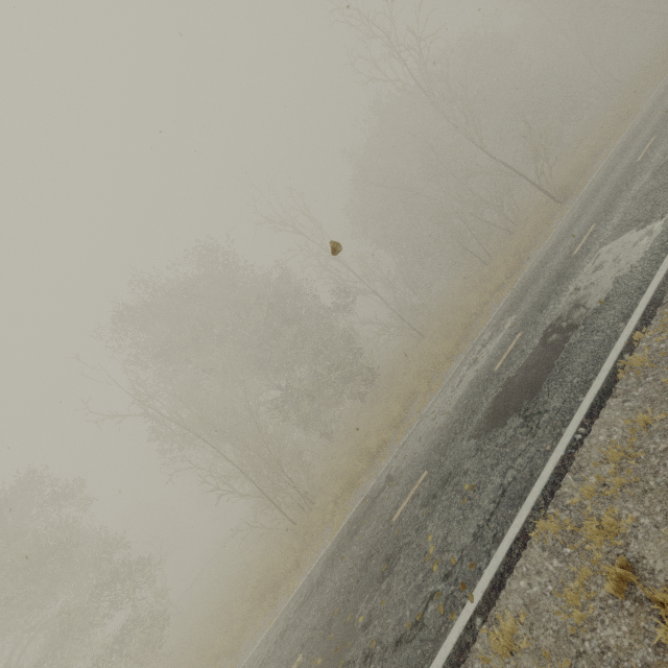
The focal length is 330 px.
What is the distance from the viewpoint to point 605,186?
1320 cm

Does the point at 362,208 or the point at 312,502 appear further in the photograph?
the point at 362,208

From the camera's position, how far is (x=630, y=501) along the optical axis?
13.8 ft

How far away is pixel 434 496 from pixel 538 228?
646 inches

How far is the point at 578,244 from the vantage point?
11125 mm

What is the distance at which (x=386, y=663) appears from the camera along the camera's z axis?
538 cm

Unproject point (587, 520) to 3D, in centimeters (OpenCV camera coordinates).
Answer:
(341, 251, 450)

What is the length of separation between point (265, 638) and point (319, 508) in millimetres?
5100

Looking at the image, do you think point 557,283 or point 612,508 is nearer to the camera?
point 612,508

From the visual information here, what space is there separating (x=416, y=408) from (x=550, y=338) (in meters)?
6.88

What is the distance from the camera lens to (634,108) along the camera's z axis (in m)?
19.8

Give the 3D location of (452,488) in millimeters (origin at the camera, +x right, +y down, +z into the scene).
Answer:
(2565, 3355, 7230)

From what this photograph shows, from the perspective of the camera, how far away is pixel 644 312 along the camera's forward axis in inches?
246

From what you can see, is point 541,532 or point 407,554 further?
point 407,554

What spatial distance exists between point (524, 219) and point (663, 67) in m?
12.5

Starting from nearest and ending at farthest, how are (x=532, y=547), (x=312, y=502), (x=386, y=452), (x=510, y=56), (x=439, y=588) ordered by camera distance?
(x=532, y=547)
(x=439, y=588)
(x=386, y=452)
(x=312, y=502)
(x=510, y=56)

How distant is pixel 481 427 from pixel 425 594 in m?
3.76

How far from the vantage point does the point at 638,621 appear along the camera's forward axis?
10.9ft

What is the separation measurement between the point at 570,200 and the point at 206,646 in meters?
27.4

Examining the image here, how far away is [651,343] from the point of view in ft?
18.7

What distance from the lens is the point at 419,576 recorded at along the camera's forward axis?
6172 mm

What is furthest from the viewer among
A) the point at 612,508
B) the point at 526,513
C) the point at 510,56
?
the point at 510,56
